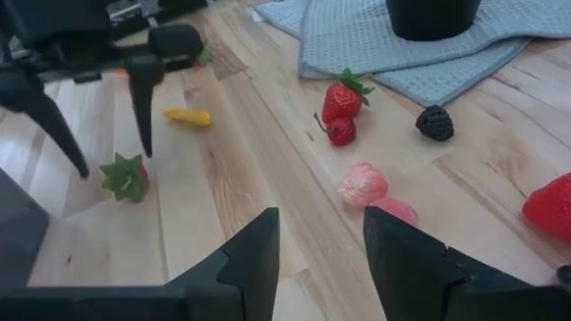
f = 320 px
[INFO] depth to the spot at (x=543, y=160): 20.3 cm.
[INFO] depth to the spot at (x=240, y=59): 40.4 cm.
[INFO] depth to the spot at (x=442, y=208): 19.9 cm.
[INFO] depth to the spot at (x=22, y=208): 25.9 cm.
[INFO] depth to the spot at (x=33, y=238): 26.0 cm.
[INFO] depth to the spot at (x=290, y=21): 43.5 cm.
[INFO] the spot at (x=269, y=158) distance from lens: 27.0 cm.
